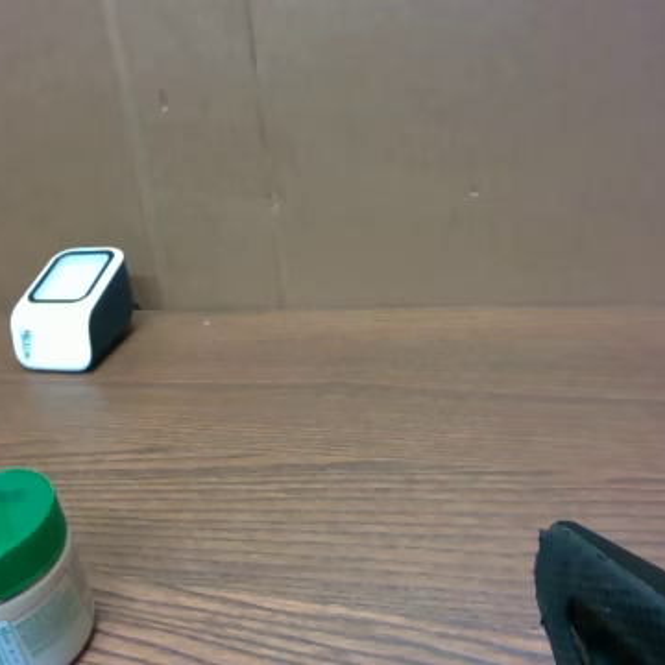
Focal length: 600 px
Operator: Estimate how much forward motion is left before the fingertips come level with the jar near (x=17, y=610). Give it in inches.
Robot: About 4.4 inches.
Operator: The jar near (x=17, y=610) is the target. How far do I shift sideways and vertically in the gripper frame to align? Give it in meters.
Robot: 0.103 meters to the left, 0.148 meters down.
